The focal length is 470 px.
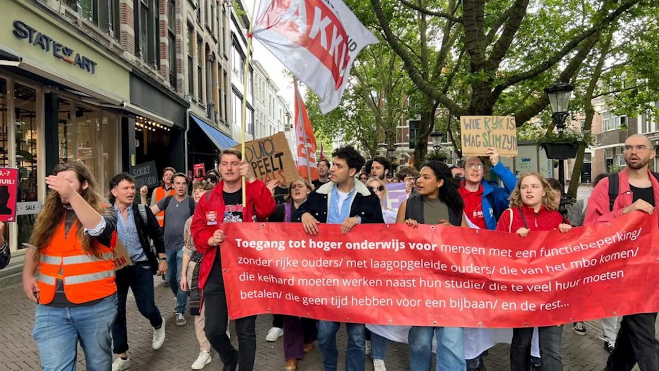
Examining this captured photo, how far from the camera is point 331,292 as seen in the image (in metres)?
3.86

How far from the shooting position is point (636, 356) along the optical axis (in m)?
3.57

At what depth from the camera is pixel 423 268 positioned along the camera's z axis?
3.78 meters

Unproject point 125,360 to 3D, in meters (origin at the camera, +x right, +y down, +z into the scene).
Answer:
(-1.96, 1.69, 4.50)

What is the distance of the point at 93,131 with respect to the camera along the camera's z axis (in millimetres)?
12477

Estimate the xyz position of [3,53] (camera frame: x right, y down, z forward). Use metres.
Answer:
(-5.22, -2.11, 7.49)

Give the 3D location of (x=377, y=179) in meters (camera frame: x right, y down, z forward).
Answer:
(0.67, -0.08, 6.53)

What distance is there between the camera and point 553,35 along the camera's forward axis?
15992mm

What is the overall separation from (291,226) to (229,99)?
29.3 m

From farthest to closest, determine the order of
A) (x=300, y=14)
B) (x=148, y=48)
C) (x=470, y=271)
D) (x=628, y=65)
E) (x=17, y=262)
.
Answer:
1. (x=628, y=65)
2. (x=148, y=48)
3. (x=17, y=262)
4. (x=300, y=14)
5. (x=470, y=271)

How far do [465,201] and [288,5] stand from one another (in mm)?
2698

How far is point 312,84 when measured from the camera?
512 cm

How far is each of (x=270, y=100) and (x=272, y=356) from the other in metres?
61.7

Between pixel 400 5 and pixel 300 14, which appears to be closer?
pixel 300 14

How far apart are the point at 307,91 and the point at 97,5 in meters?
29.0

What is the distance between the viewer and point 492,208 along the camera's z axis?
4.68m

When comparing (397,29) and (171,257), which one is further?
(397,29)

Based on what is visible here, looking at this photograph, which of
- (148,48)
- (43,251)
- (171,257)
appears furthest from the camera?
(148,48)

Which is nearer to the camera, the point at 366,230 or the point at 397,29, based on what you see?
the point at 366,230

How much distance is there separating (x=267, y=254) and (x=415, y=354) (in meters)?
1.44

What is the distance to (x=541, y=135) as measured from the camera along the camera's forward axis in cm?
2361

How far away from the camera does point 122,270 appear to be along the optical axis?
180 inches

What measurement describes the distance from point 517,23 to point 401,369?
6.21 meters
